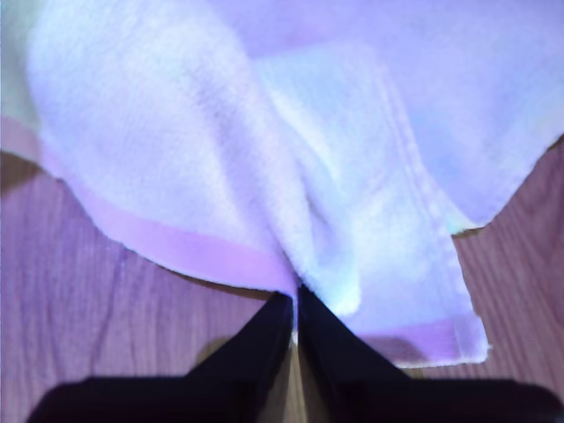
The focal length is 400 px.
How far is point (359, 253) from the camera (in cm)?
13.7
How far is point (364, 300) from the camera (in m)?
0.14
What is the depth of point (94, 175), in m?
0.13
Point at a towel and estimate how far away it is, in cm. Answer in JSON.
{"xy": [265, 144], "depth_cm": 12.8}
